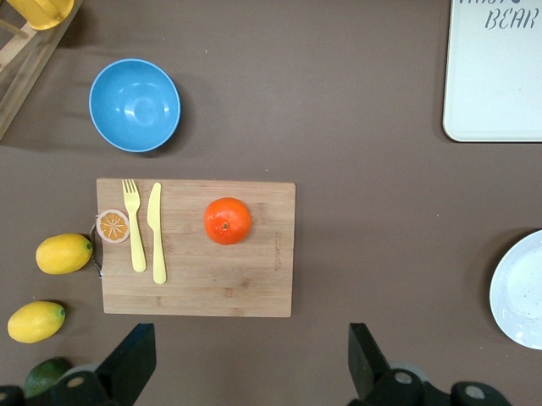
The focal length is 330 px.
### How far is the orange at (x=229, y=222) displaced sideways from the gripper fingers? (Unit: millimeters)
58 mm to the left

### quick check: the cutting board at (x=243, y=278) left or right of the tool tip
left

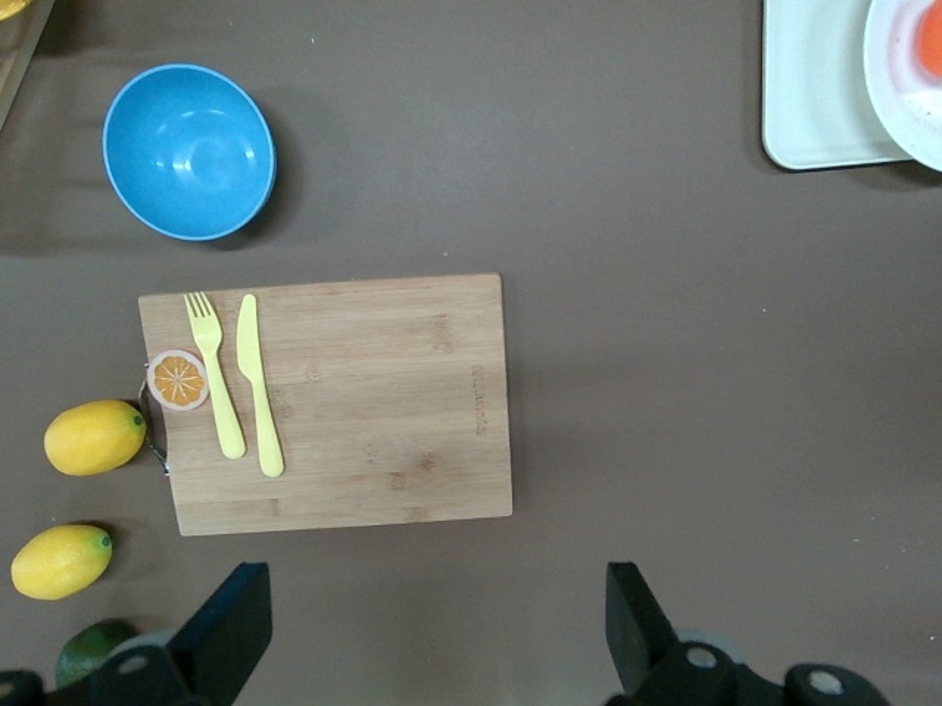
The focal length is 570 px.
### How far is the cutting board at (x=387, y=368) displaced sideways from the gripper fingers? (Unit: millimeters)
72 mm to the left

